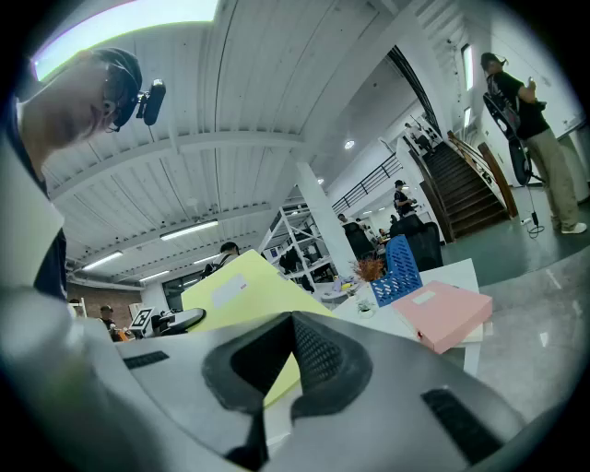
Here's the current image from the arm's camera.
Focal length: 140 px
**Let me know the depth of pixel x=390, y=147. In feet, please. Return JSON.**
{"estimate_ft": 16.9}

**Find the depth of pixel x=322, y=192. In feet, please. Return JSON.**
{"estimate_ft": 6.8}

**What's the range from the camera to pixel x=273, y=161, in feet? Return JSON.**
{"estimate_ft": 7.1}

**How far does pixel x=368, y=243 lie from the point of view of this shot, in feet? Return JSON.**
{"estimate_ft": 6.8}

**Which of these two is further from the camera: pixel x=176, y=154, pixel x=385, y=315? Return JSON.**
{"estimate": "pixel x=176, y=154"}

